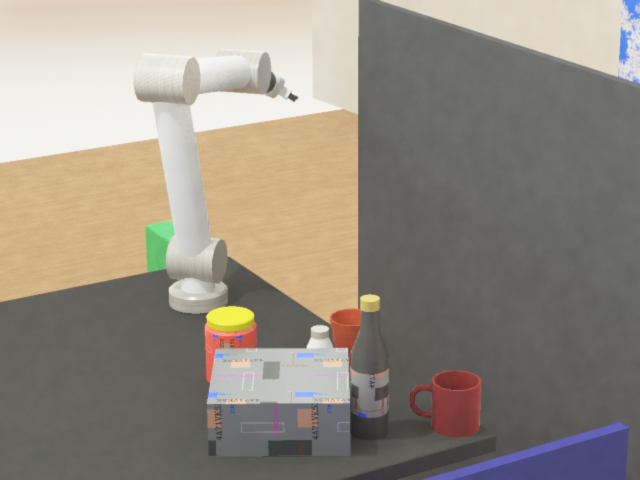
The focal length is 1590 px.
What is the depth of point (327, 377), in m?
2.53
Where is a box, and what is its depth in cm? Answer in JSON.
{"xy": [279, 402], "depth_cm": 244.1}
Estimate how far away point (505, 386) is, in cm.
306.9
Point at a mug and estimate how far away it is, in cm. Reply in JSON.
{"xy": [452, 403], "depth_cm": 250.9}
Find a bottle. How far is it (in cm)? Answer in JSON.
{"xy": [369, 375], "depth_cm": 248.1}
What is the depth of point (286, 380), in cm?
251.6
